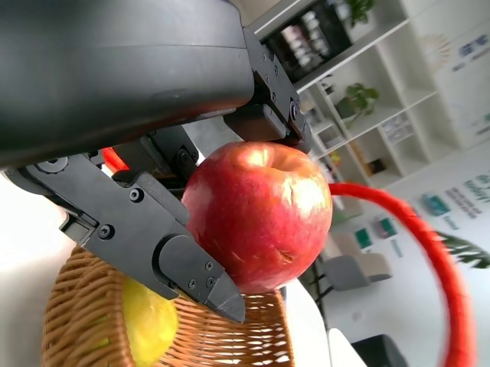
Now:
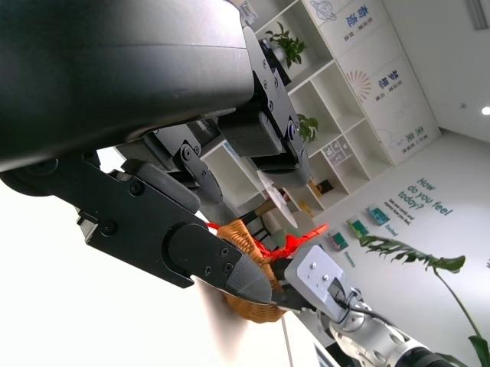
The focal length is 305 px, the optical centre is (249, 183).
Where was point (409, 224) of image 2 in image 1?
[474, 218]
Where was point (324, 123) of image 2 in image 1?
[386, 95]
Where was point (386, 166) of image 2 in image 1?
[452, 149]
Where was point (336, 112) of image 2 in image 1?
[401, 83]
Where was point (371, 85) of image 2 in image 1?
[451, 52]
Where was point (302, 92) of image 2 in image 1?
[364, 58]
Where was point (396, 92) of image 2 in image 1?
[480, 62]
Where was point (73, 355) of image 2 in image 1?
out of view
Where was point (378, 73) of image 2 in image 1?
[462, 37]
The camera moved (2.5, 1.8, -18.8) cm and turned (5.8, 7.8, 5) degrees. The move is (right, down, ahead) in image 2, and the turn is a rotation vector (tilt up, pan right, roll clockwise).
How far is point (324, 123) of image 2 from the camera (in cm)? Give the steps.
In image 1: (386, 95)
Lens distortion: small
With the camera's turn undone = (386, 95) rotated by (-5.8, -7.8, -5) degrees = (330, 122)
Disparity in x = 330 - 324 = 6 px, too small to triangulate
Depth ≈ 376.1 cm
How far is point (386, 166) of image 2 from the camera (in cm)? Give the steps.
In image 1: (452, 149)
Lens distortion: small
With the camera's turn undone = (452, 149) rotated by (-5.8, -7.8, -5) degrees = (393, 167)
Disparity in x = 393 - 386 = 7 px, too small to triangulate
Depth ≈ 382.3 cm
